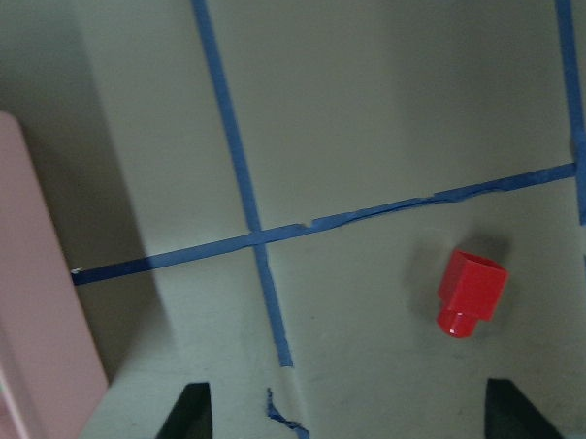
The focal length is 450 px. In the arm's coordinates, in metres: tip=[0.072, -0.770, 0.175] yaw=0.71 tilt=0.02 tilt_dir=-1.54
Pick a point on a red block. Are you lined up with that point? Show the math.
Red block: at (472, 282)
Where the gripper would land: (332, 276)
Gap right in the picture ~ 0.093 m
Gap up in the picture ~ 0.002 m
Picture right, in the arm's axes = (cos(yaw), sin(yaw)) = (cos(0.71), sin(0.71)) = (0.758, 0.652)
Picture up, in the arm's axes = (-sin(yaw), cos(yaw)) = (-0.652, 0.758)
Move = gap right * picture right + gap up * picture up = 0.093 * (0.758, 0.652) + 0.002 * (-0.652, 0.758) = (0.069, 0.062) m
Target = tip + move = (0.072, -0.770) + (0.069, 0.062) = (0.141, -0.708) m
Distance to move = sqrt(0.069**2 + 0.062**2) = 0.093 m
Lined up (within 0.02 m)? 0.093 >= 0.02, so no
